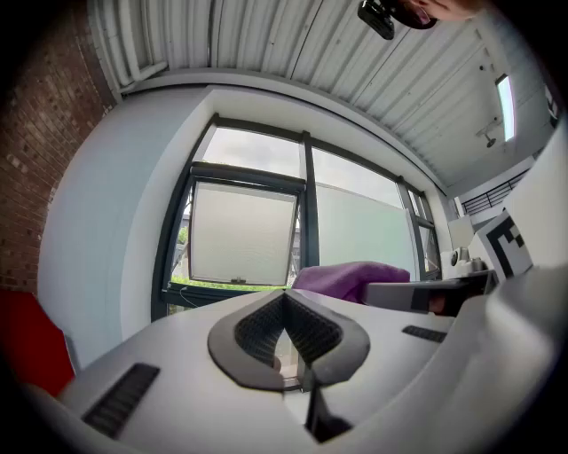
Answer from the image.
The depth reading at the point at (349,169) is 133 cm.
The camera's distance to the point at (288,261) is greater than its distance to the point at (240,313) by 97 cm.
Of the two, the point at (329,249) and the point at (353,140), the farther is the point at (353,140).
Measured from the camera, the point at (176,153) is 59 cm away.
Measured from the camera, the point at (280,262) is 103 cm away.
